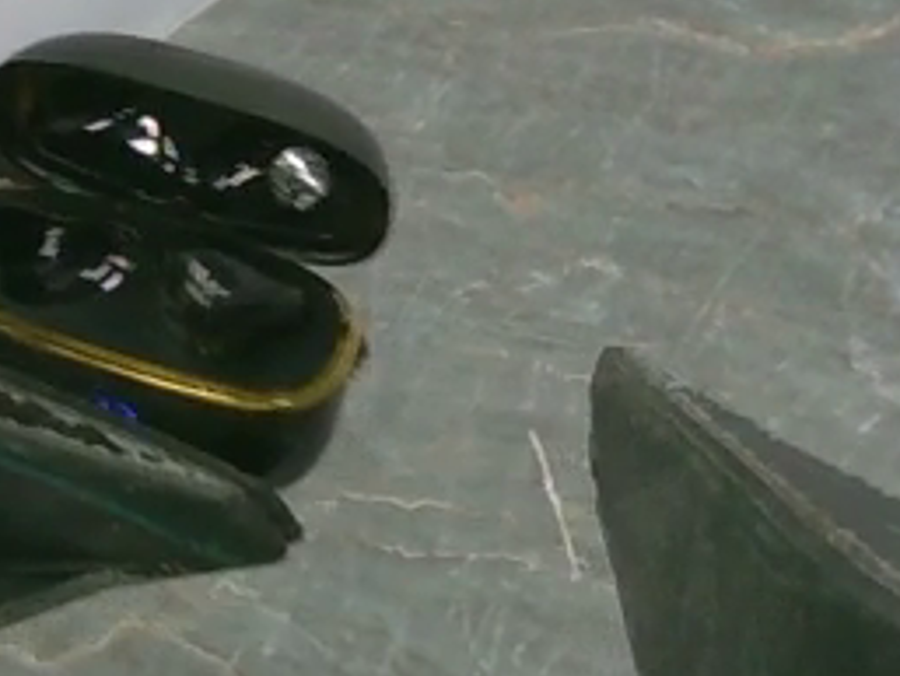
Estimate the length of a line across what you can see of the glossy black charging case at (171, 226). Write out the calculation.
Real size ≈ 4.3 cm
Opposite edges: (97, 399), (241, 64)
Size in pixels = √((241 - 97)² + (399 - 64)²) = 365 px
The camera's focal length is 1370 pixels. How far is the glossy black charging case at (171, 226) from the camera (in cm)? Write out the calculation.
Distance from the camera = focal length × real size / size in pixels = 1370 × 4.3 / 365 = 16.1 cm
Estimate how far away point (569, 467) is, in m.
0.54
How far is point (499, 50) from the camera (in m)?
0.74
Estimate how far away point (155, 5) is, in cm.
90.3
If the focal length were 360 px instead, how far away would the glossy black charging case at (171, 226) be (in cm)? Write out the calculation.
Distance from the camera = focal length × real size / size in pixels = 360 × 4.3 / 365 = 4.2 cm
